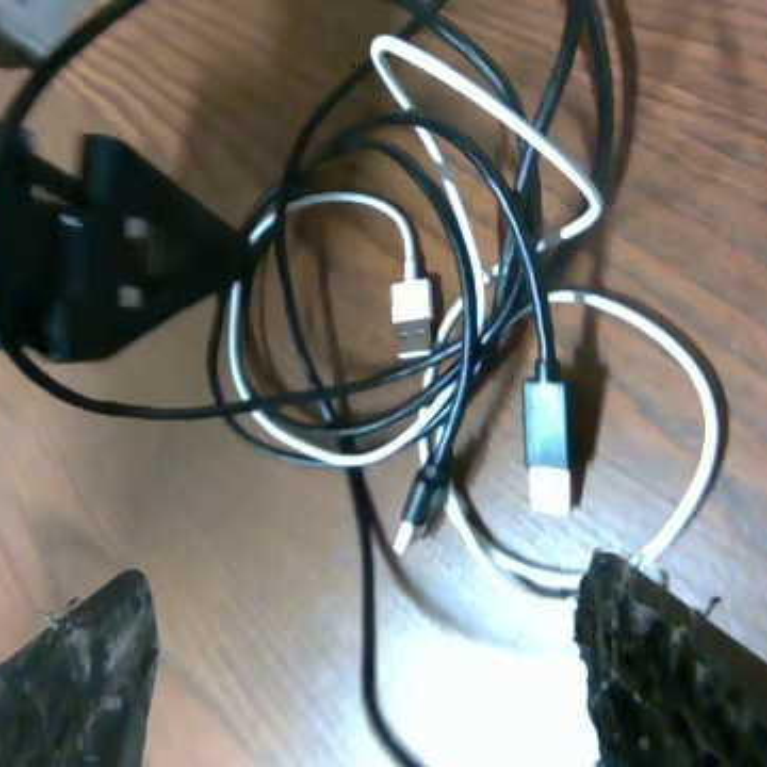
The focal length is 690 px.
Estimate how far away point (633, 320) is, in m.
0.197
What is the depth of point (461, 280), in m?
0.224
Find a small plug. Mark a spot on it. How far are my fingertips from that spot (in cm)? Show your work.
Where the fingertips would meet: pixel (348, 634), depth ≈ 9.5 cm
Small plug: pixel (410, 295), depth ≈ 24.1 cm
Ahead = object depth − fingertip depth = 24.1 − 9.5 = 14.6 cm
Right of the fingertips ≈ 2.1 cm
Down from the fingertips ≈ -6.4 cm
Distance = √(ahead² + right² + down²) = √(14.6² + 2.1² + (-6.4)²) = 16.1 cm
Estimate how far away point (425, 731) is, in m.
0.230
